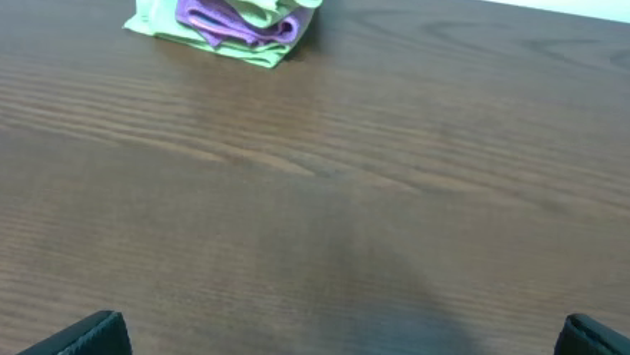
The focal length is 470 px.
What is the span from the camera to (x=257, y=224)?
29.0 cm

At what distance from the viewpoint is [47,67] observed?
1.286 feet

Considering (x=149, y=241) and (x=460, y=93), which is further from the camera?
(x=460, y=93)

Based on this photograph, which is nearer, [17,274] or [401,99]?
[17,274]

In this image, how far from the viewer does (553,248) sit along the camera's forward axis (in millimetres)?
293

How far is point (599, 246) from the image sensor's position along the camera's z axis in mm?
295

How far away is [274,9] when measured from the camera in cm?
35.8

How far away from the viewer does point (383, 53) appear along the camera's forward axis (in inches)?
17.73

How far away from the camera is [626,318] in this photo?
0.851 ft

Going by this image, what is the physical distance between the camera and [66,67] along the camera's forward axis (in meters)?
0.394

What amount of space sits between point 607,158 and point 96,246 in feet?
1.233

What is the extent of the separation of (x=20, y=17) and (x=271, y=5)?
0.261 meters

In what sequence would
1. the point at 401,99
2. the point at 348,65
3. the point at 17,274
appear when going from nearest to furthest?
1. the point at 17,274
2. the point at 401,99
3. the point at 348,65

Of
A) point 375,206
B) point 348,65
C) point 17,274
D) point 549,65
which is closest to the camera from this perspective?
point 17,274

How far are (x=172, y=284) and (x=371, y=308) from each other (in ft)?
0.359

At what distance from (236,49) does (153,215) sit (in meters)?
0.188

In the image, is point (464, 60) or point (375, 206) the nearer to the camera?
point (375, 206)

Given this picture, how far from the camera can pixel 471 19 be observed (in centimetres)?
52.2

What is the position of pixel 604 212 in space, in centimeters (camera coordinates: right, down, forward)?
(20.6, 2.5, 31.8)

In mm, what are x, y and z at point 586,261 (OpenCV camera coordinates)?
(173, 53, 287)

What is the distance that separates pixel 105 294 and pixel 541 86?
0.401 m

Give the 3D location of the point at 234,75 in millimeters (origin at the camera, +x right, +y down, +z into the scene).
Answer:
(-69, -88, 405)

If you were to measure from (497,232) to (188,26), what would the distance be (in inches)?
12.08
